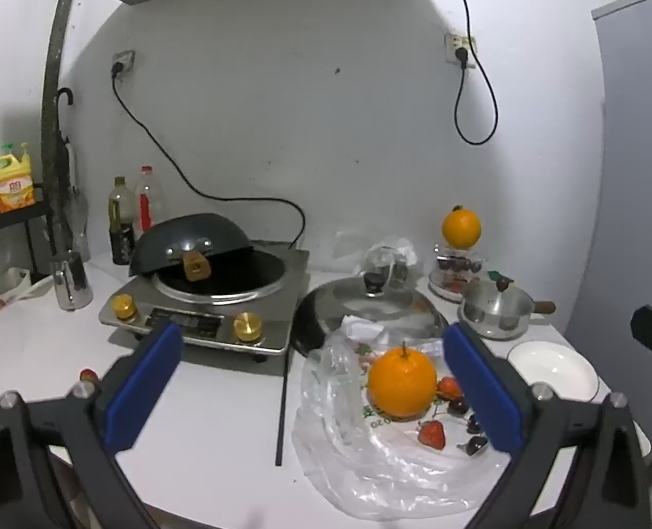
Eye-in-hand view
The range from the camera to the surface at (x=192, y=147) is 77.0 centimeters.
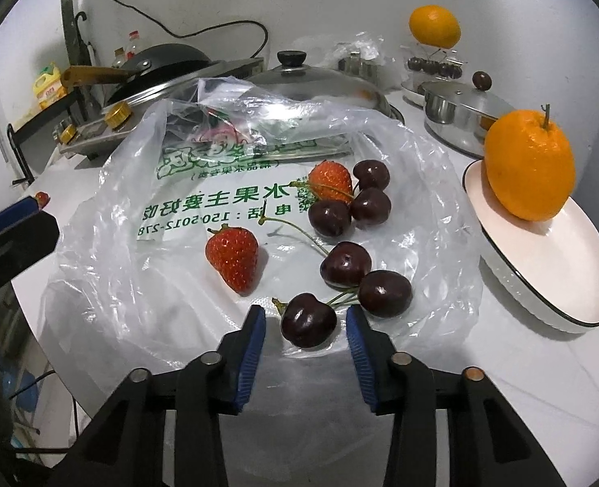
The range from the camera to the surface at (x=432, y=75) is 32.5 centimeters.
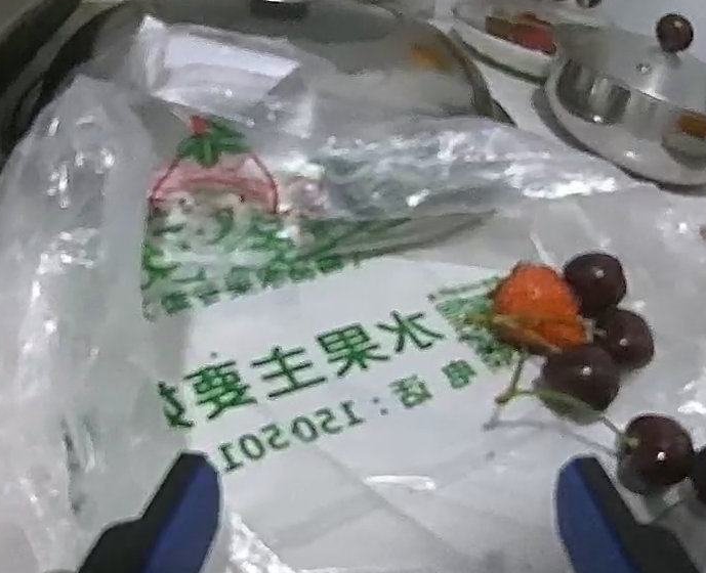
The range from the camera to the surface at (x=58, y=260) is 14.6 centimeters.
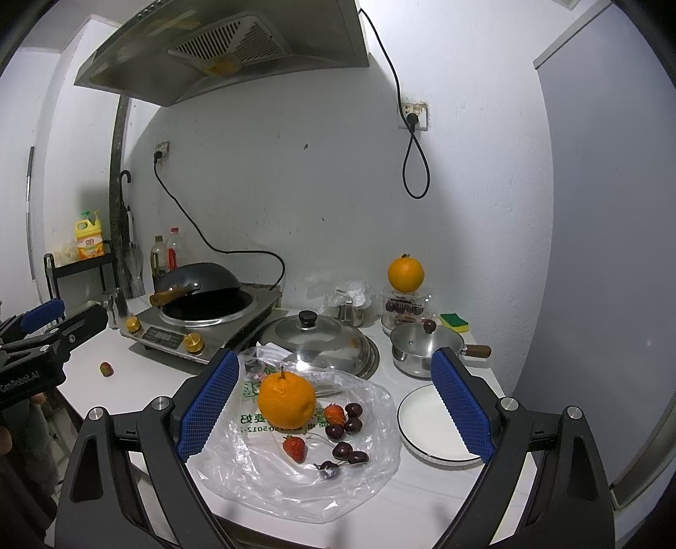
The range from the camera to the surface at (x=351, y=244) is 79.3 centimeters.
